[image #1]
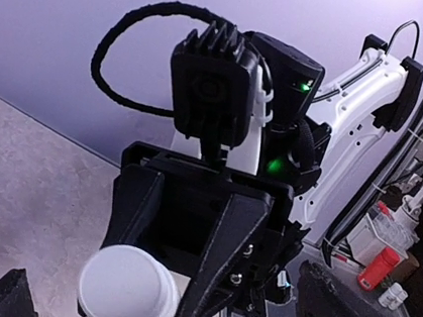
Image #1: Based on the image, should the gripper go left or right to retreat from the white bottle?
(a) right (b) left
a
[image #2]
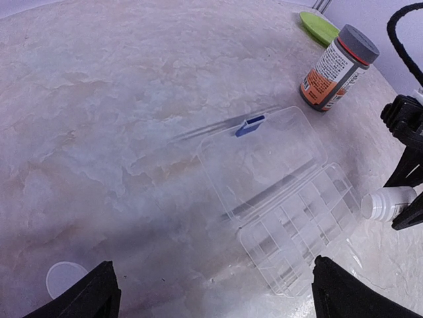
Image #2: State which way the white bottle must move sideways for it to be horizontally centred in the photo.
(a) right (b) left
b
